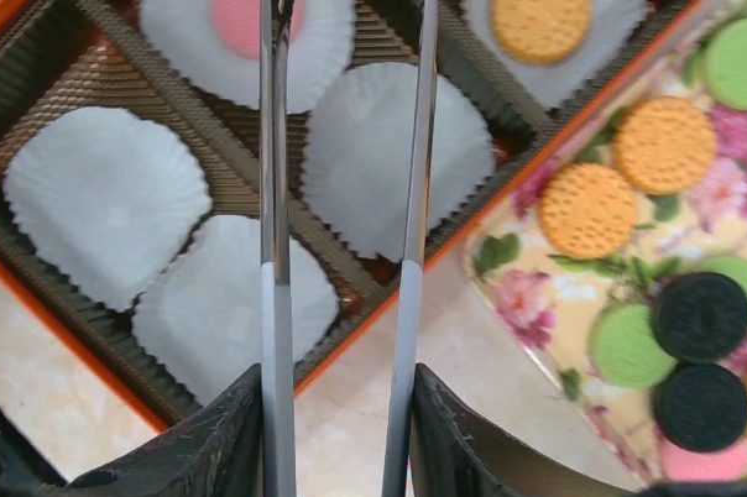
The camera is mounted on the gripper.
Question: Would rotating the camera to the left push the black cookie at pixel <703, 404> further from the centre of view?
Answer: yes

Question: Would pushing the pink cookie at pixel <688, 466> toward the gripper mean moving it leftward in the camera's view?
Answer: yes

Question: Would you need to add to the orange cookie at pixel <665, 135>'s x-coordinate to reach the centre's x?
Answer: no

